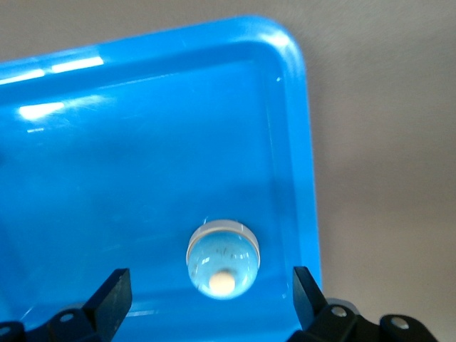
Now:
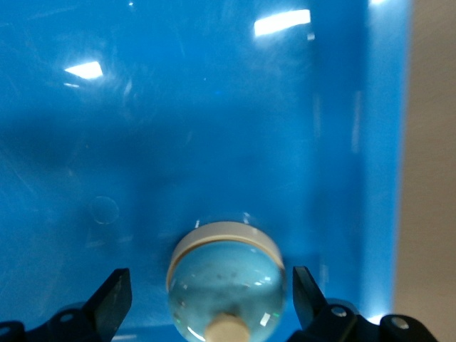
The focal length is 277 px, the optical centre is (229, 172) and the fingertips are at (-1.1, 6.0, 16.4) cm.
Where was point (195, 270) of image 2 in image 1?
[204, 249]
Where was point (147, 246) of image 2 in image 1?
[173, 236]
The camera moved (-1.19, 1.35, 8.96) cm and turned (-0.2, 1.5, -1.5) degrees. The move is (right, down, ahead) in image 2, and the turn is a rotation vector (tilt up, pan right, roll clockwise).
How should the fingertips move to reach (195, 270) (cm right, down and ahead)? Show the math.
Same point in image 1: (204, 249)
Lens distortion: small
With the camera's turn undone = (204, 249) rotated by (0.2, -1.5, 1.5) degrees = (195, 247)
Disparity in y = 247 - 270 = -23 px
Pixels from centre = 247 - 172 = 75 px
Depth = (focal length × move down - pixels from centre × move ahead) / disparity = (277 × 1.35 - 75 × 8.96) / (-23) = (373.95 - 672) / (-23) = -298.05 / (-23) = 13.0 cm
Right of the camera = (x - centre x) × depth / focal length = (195 - 229) × 13.0 / 277 = -1.6 cm
Down from the camera = (y - centre y) × depth / focal length = (270 - 172) × 13.0 / 277 = 4.6 cm
From the fingertips = (right, down, depth) - fingertips = (-1.6, 4.6, 13.0) - (-1.1, 6.0, 16.4) = (-0.5, -1.4, -3.4) cm
Between the fingers? maybe
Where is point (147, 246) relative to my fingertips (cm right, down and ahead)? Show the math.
Same point in image 1: (173, 236)
Lens distortion: small
With the camera's turn undone = (173, 236) rotated by (0.2, -1.5, 1.5) degrees = (164, 234)
Disparity in x = 164 - 147 = 17 px
Pixels from centre = 164 - 229 = -65 px
Depth = (focal length × move right - pixels from centre × move ahead) / disparity = (277 × (-1.19) - (-65) × 8.96) / 17 = (-329.63 - (-582.4)) / 17 = 252.77 / 17 = 14.9 cm
Right of the camera = (x - centre x) × depth / focal length = (147 - 229) × 14.9 / 277 = -4.4 cm
Down from the camera = (y - centre y) × depth / focal length = (246 - 172) × 14.9 / 277 = 4.0 cm
From the fingertips = (right, down, depth) - fingertips = (-4.4, 4.0, 14.9) - (-1.1, 6.0, 16.4) = (-3.3, -2.0, -1.5) cm
Between the fingers? no
